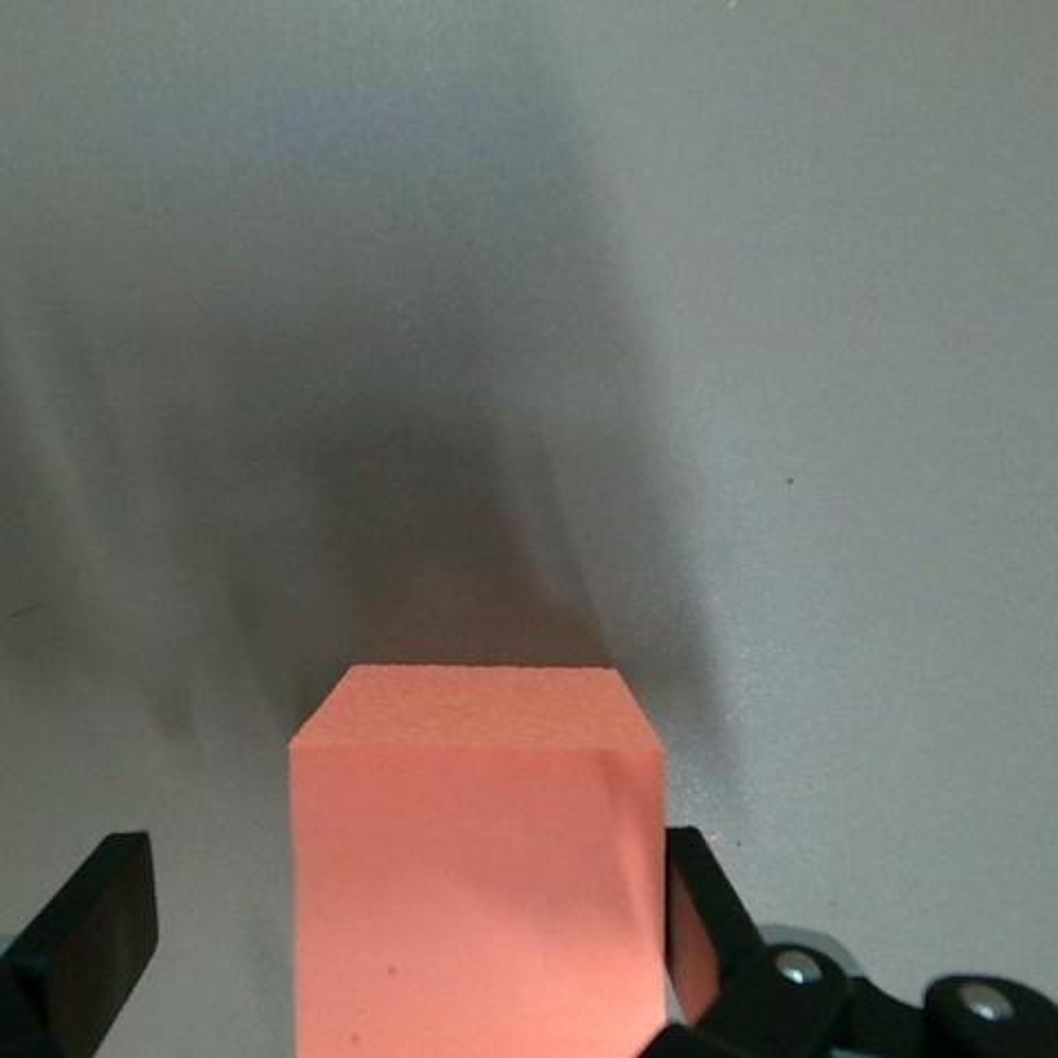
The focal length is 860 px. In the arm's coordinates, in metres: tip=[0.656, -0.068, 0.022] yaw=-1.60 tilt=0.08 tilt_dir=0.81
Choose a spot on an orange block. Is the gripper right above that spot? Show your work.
Orange block: pixel (481, 805)
Spot straight below the gripper: (407, 842)
Error right in the picture ≈ 0.015 m
Error up in the picture ≈ 0.019 m
Picture right, in the arm's axes = (cos(yaw), sin(yaw)) = (cos(-1.60), sin(-1.60)) = (-0.029, -1.000)
Picture up, in the arm's axes = (-sin(yaw), cos(yaw)) = (1.000, -0.029)
Move = error right × picture right + error up × picture up = 0.015 × (-0.029, -1.000) + 0.019 × (1.000, -0.029) = (0.019, -0.016) m
New position = tip + move = (0.656, -0.068) + (0.019, -0.016) = (0.675, -0.084) m
Distance to move = √(0.019² + (-0.016)²) = 0.025 m
Lined up (within 0.02 m)? 0.025 ≥ 0.02, so no
